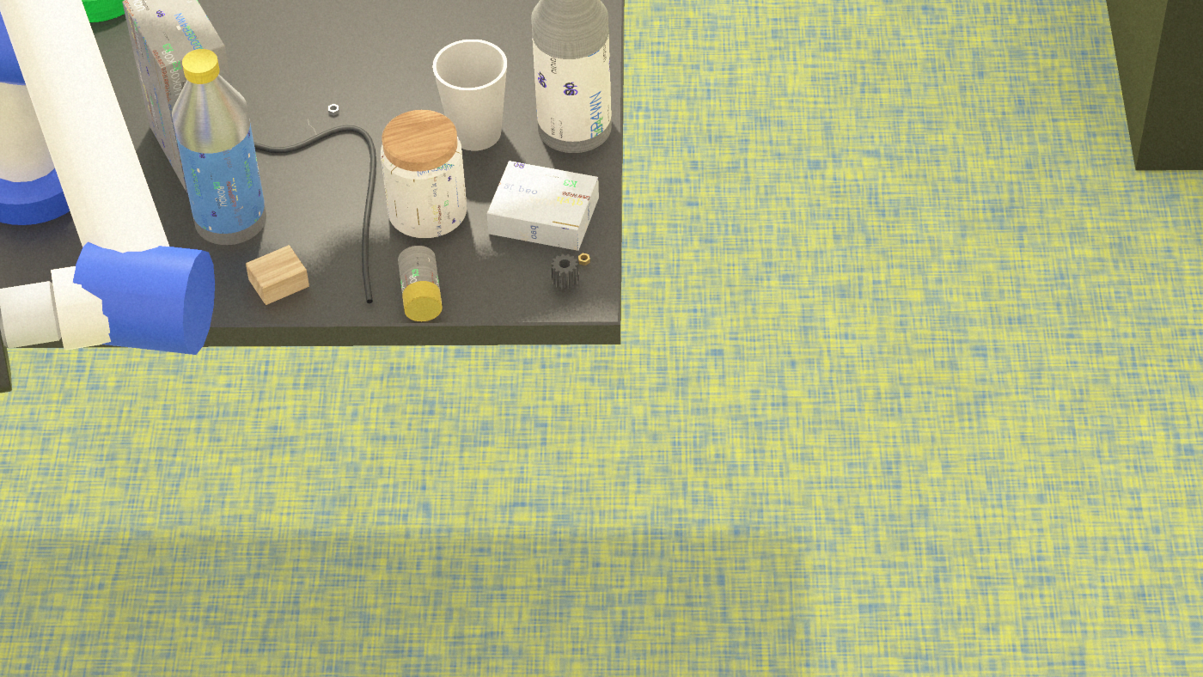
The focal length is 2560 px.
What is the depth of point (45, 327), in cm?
206.5
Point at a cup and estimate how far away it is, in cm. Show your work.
Pixel: (473, 90)
Edge pixels: (470, 39), (470, 149)
Span in pixels = 149 − 39 = 110 px
Actual span ≈ 10.1 cm
Depth = focal length × actual span ÷ span in pixels = 2560 × 10.1 ÷ 110 = 235.1 cm
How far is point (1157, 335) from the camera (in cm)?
312.5
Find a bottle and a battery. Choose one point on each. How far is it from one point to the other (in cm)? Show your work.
Bottle: at (217, 154), depth ≈ 221.2 cm
Battery: at (419, 283), depth ≈ 221.7 cm
Difference in the image plane ≈ 20.7 cm
Depth difference = 221.7 − 221.2 = 0.5 cm
Total distance = √(difference in the image plane² + depth difference²) = √(20.7² + 0.5²) = 20.7 cm
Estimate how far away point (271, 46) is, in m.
2.469
